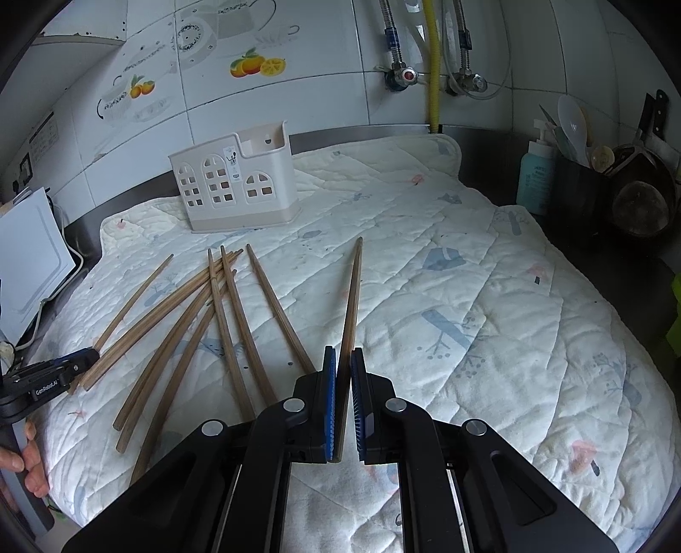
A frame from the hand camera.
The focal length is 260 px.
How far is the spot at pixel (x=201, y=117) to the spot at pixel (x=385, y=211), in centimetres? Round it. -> That's roughly 38 centimetres.
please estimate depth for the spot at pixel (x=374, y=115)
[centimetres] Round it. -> The depth is 40 centimetres.
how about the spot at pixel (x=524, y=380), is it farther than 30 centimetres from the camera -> no
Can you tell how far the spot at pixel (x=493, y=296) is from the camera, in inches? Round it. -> Looks like 7 inches.
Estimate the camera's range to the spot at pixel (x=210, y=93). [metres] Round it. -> 0.33 metres or so.
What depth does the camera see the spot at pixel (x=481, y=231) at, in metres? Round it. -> About 0.27 metres from the camera.
